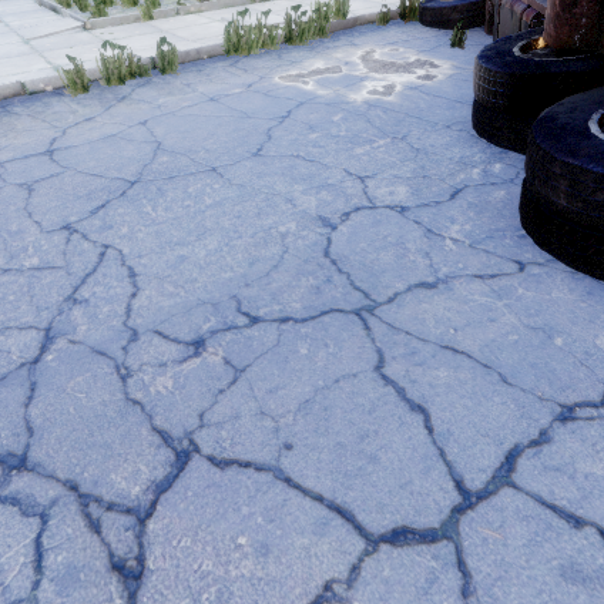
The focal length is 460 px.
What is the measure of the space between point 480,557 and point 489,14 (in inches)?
280

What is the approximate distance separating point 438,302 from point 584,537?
3.81ft

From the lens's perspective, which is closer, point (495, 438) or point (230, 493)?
point (230, 493)

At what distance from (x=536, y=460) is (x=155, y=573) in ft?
4.52

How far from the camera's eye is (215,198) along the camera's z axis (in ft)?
10.5

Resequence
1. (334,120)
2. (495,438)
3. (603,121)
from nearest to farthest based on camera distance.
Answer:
(495,438) → (603,121) → (334,120)

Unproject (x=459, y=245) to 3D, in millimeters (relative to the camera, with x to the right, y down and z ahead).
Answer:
(922, -330, 2731)

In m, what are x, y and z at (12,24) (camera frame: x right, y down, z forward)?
(-5.36, -5.11, 8.22)

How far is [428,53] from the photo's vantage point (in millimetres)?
5907

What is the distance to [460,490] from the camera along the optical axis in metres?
1.62

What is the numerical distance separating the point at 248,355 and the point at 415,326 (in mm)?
815

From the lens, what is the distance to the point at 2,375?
6.64 feet

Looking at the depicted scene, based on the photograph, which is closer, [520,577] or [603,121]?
[520,577]

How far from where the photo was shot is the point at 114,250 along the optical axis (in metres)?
2.76

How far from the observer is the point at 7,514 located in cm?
156

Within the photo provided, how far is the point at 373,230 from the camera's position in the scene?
287 cm

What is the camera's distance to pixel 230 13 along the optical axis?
8.35 m

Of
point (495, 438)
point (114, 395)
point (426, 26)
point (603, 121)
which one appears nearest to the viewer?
point (495, 438)

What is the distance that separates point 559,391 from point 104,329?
2.09 m

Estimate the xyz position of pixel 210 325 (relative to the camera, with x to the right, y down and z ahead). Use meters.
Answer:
(-0.46, 0.12, 2.25)

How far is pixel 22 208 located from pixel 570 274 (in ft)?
11.6

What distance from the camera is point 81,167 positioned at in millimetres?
3641
